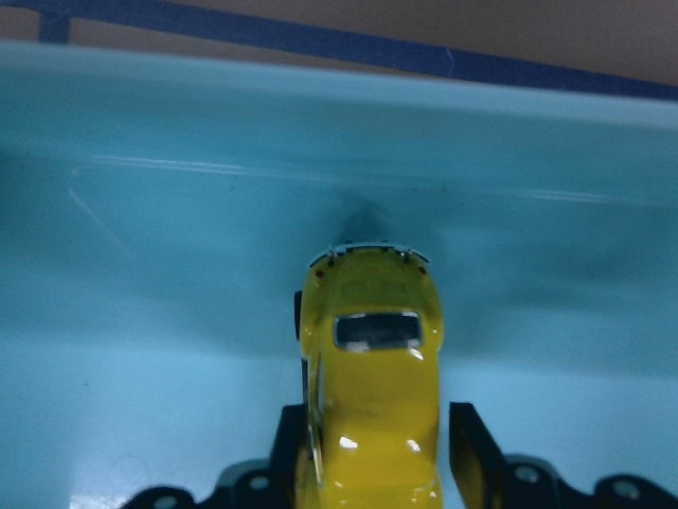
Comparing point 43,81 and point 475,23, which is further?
point 475,23

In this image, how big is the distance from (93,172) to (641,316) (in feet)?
0.678

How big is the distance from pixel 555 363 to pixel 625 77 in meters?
0.109

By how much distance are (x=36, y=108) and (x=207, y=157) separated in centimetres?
5.7

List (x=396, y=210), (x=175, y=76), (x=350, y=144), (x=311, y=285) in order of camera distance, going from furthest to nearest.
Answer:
(x=396, y=210) → (x=311, y=285) → (x=350, y=144) → (x=175, y=76)

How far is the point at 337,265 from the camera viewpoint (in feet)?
0.489

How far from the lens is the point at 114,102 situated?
3.96 inches

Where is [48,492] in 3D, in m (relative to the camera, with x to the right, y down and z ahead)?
(-0.109, 0.089, 0.183)

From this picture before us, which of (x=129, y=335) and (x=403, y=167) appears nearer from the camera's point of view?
(x=403, y=167)

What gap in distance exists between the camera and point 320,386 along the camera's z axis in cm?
13.9

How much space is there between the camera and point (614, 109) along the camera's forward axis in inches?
3.42

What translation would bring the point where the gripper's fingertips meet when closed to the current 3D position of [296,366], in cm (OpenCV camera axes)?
(-2.8, -1.6, 2.3)

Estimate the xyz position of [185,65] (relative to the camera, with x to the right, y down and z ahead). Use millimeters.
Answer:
(-25, -31, 80)

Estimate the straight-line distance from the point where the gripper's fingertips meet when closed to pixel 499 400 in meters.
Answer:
0.057

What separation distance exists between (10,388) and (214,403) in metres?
0.074

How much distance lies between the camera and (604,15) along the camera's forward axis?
0.585ft

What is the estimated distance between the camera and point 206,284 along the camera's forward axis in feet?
0.580

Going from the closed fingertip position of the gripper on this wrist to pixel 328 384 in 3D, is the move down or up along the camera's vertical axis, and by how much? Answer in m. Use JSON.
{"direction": "up", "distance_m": 0.022}

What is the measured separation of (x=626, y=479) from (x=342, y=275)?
0.277 feet

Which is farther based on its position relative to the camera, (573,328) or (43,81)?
(573,328)

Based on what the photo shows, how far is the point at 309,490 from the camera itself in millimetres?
139

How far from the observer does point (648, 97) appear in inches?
7.14

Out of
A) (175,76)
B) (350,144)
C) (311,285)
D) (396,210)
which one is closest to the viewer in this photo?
(175,76)

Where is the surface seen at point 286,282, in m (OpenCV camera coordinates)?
(-0.020, 0.010, 0.178)

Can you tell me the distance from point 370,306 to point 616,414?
0.123m

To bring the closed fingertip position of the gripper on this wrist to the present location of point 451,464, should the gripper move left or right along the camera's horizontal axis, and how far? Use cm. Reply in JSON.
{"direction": "right", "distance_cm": 2.1}

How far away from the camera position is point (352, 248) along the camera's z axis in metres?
0.152
